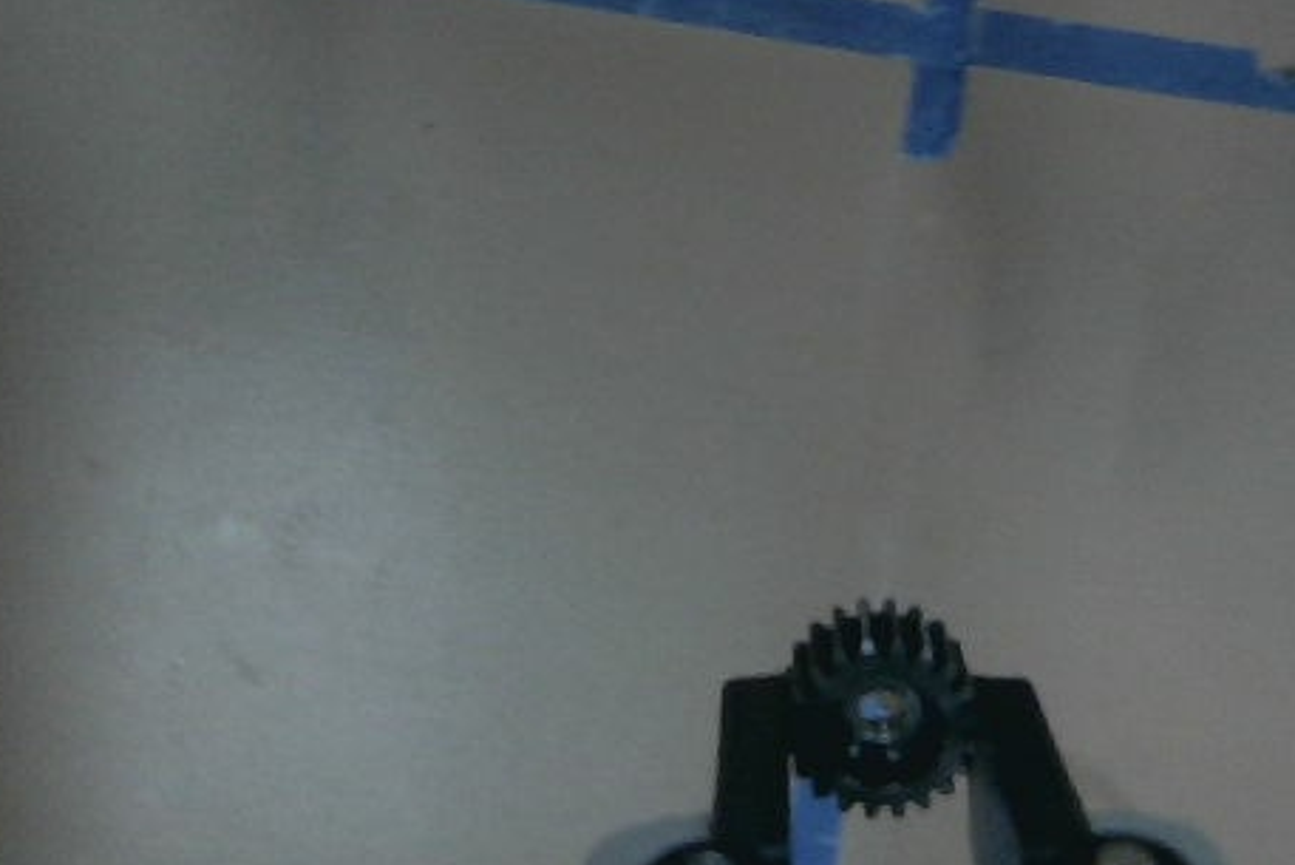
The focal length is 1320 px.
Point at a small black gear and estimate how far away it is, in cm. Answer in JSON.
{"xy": [882, 690], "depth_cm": 15.1}
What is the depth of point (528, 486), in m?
0.227
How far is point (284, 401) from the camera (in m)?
0.224
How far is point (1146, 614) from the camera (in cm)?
23.1
